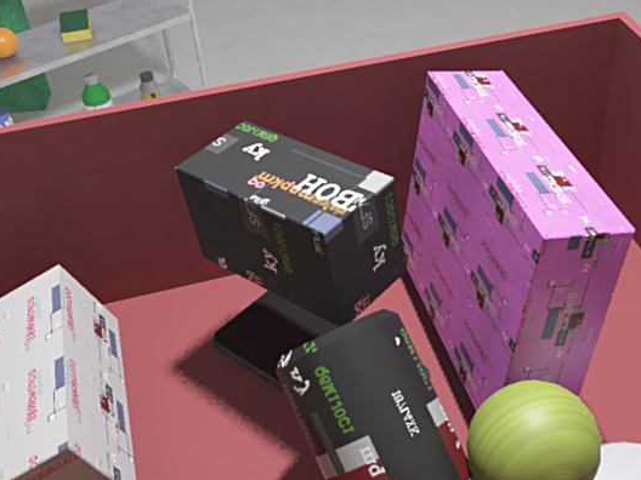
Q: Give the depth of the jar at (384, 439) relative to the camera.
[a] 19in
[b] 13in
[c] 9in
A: [a]
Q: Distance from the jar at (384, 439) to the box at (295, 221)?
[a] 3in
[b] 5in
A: [b]
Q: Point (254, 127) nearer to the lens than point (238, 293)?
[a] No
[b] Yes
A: [b]
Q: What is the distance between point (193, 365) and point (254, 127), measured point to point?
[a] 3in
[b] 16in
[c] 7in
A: [c]
